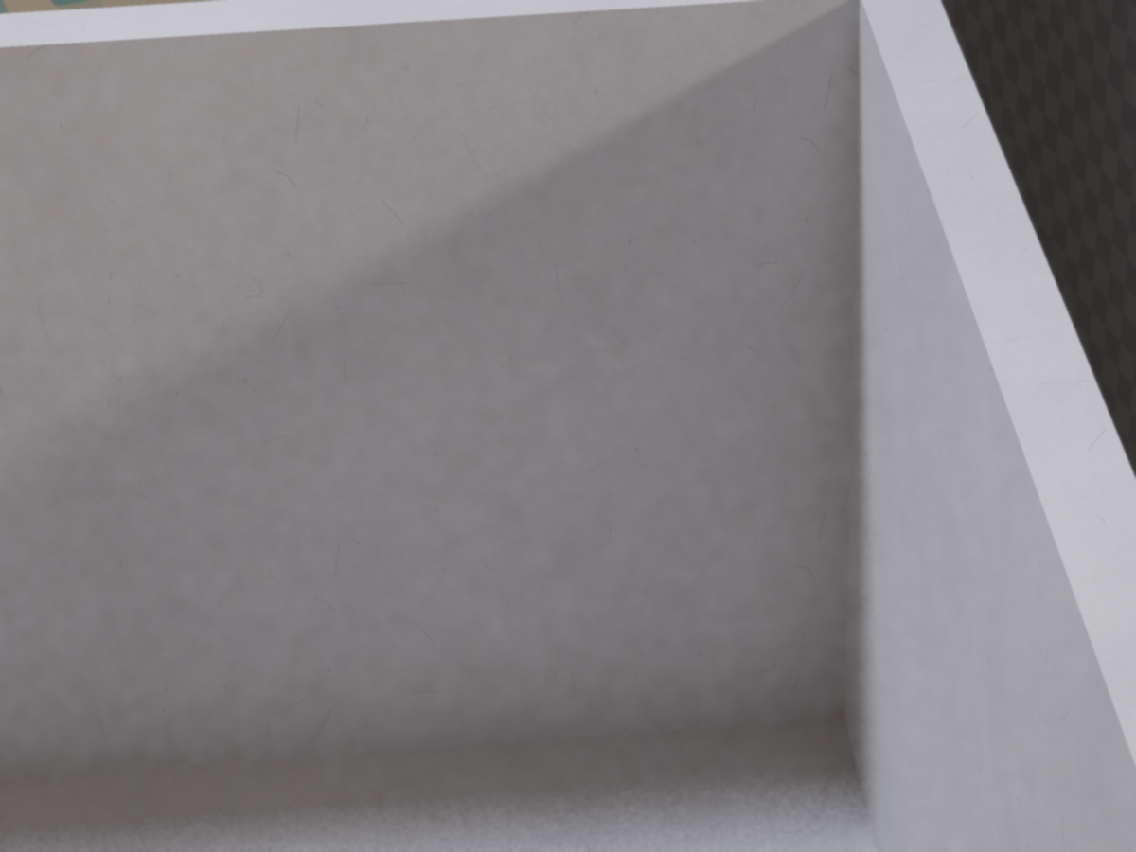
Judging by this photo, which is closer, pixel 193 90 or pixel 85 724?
pixel 193 90

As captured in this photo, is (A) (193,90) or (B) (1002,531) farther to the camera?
(A) (193,90)

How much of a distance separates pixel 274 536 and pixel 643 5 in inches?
5.28

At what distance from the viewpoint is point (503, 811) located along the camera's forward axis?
2.059 ft

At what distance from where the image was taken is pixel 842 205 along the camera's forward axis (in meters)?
0.582

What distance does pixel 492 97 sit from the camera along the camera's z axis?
0.564 meters

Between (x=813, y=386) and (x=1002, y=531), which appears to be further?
(x=813, y=386)

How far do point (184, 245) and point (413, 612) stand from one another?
9.6 cm

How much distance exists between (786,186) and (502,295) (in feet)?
0.190

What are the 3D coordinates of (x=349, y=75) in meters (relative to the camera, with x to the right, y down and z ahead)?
(-0.040, -0.064, 0.560)

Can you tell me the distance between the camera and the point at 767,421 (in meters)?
0.607

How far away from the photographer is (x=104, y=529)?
61.0cm

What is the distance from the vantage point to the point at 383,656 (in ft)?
2.072

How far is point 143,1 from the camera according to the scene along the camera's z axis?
966 mm

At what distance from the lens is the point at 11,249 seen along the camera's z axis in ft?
1.883

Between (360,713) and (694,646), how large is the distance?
0.071m

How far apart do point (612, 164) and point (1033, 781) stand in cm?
17.6

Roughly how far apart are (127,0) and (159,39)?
16.68 inches

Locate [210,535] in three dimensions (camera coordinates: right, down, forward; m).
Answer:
(-0.071, 0.022, 0.612)

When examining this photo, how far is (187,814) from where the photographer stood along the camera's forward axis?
630 millimetres

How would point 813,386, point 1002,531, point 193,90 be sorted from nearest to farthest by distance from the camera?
point 1002,531, point 193,90, point 813,386

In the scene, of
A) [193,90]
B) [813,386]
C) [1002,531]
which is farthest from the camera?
[813,386]

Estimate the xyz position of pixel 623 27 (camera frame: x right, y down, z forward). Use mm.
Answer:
(10, -72, 558)
